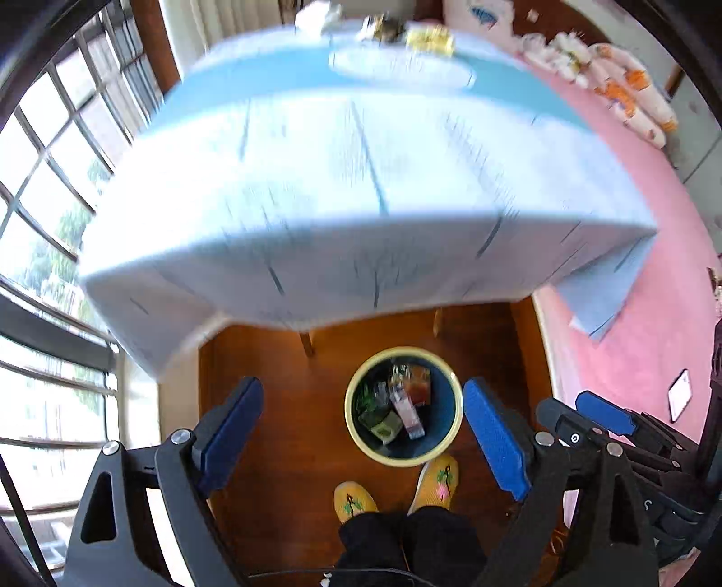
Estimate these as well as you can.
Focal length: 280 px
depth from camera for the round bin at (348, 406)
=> Somewhere near 51 centimetres.
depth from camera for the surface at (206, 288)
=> Somewhere near 20 centimetres.
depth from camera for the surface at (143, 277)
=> Somewhere near 17 centimetres.
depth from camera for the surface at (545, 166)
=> Somewhere near 19 centimetres.
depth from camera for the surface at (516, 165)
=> Somewhere near 19 centimetres.
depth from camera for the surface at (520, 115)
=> Somewhere near 23 centimetres.
